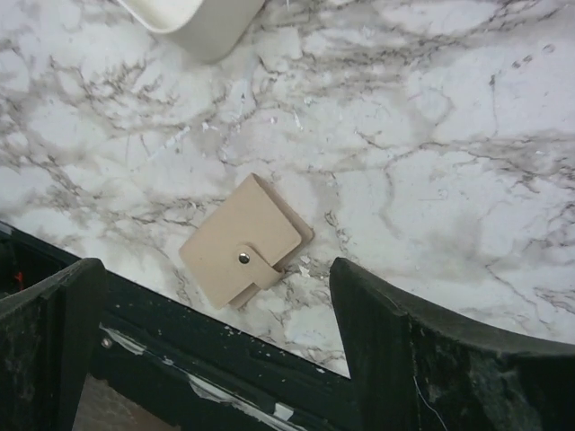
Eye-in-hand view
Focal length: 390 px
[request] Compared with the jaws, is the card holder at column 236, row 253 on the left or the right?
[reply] right
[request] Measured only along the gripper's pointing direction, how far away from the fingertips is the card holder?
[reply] about 11.0 centimeters
